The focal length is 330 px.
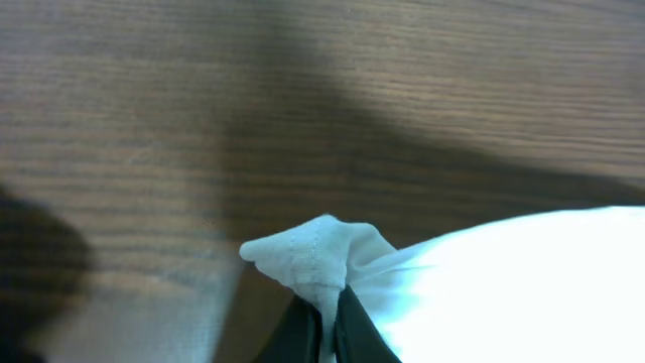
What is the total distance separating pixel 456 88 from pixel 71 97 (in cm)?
24.7

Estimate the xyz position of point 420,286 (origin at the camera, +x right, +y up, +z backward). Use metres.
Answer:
(0.058, -0.063, -0.197)

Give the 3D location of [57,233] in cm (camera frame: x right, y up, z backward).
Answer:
(-14.9, -2.9, -18.1)

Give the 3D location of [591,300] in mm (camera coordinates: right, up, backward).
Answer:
(183, -82, -223)

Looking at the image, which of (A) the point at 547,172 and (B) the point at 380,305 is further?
(A) the point at 547,172

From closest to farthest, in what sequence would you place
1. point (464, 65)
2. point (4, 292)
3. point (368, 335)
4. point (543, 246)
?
1. point (368, 335)
2. point (4, 292)
3. point (543, 246)
4. point (464, 65)

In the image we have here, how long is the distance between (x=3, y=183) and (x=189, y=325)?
0.130 meters

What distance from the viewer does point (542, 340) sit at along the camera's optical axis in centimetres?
21.8

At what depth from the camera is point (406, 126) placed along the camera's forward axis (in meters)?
0.222

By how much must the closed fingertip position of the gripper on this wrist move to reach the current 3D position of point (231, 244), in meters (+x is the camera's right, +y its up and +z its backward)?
(-0.055, -0.003, -0.100)

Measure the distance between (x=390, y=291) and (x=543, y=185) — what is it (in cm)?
14.0

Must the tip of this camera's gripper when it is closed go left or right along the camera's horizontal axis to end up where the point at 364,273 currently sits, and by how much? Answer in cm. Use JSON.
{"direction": "right", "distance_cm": 2.3}

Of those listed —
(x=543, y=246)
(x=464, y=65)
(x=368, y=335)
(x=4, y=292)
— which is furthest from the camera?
(x=464, y=65)

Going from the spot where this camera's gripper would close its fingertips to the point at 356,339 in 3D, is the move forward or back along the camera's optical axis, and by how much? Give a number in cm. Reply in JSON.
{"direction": "back", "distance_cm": 3.4}

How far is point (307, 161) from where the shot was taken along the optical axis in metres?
0.208

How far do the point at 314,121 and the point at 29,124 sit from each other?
16.5cm

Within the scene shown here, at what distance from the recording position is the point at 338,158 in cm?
21.2

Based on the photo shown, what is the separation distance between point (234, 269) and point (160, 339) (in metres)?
0.054

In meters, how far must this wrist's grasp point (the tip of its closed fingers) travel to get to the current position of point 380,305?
0.109

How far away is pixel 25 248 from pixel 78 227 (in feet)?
0.090

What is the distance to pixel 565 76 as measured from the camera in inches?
9.75

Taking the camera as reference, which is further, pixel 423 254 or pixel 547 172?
pixel 547 172

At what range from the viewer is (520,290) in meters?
0.212

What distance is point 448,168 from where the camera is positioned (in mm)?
223

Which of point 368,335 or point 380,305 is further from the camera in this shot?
point 380,305

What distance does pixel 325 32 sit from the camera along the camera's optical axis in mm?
221

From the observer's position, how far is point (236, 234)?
0.643ft
